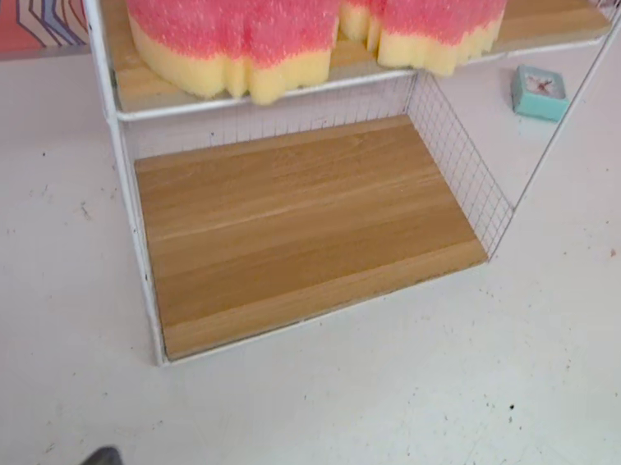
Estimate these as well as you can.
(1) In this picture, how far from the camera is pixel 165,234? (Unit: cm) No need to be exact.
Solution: 50cm
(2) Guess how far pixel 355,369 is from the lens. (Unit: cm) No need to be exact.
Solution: 46cm
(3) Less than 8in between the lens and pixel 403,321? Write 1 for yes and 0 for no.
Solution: 0
